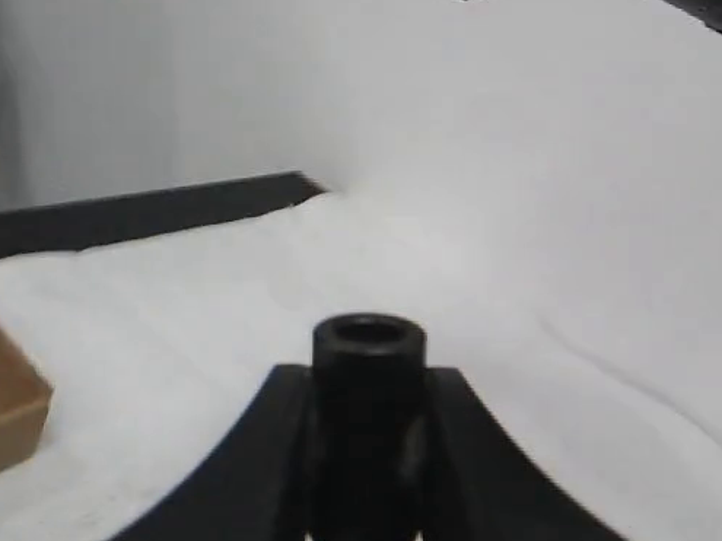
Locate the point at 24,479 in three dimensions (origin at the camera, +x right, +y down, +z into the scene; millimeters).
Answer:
(-180, 111, 394)

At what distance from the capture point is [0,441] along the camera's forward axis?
37.8 centimetres

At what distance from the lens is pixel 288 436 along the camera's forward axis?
0.094 metres

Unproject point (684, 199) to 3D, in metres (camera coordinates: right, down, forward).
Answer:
(0.276, -0.062, 0.621)

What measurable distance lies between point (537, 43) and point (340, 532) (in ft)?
1.982

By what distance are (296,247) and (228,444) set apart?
0.615m

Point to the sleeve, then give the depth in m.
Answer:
[369, 438], 0.104 m

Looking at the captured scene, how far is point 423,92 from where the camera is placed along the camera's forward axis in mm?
716

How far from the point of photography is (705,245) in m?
0.626

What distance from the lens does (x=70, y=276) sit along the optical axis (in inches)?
21.92

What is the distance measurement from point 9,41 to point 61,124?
177 millimetres

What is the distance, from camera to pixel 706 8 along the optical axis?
0.262 metres

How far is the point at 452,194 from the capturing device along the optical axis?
2.393ft

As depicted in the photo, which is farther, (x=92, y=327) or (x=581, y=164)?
(x=581, y=164)

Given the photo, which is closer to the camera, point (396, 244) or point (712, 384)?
point (712, 384)

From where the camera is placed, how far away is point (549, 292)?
0.716 m

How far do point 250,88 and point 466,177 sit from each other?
29.5cm

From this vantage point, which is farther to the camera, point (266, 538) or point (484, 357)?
point (484, 357)
